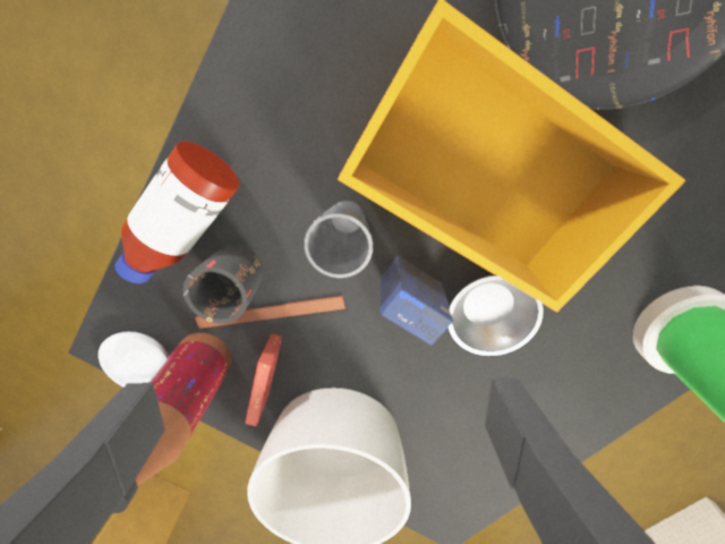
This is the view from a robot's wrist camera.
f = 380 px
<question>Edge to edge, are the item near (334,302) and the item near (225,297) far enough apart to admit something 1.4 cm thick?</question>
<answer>yes</answer>
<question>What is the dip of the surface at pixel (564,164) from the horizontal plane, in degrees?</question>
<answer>about 0°</answer>
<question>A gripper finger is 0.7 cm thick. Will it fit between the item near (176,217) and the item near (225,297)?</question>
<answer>yes</answer>
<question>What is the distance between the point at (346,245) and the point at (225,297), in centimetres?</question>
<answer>about 13.2 cm</answer>
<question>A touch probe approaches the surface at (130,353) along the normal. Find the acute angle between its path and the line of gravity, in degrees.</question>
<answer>about 0°</answer>
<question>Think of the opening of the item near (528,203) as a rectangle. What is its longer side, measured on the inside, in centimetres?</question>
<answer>about 18.3 cm</answer>
